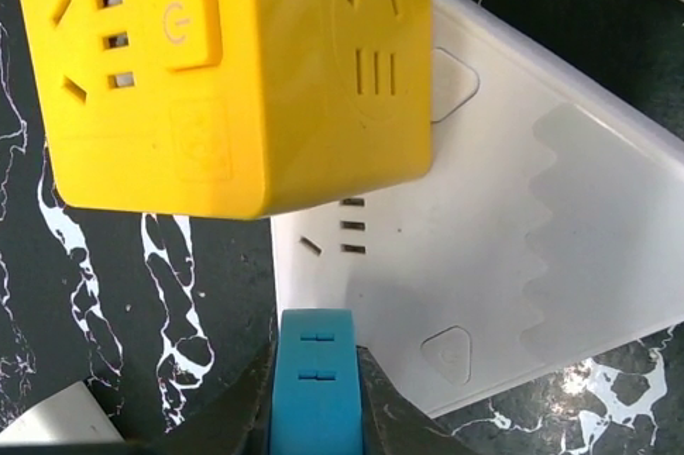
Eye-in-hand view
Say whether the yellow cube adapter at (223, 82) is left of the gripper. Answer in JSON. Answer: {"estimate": true}
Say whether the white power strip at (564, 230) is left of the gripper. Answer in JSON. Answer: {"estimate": false}
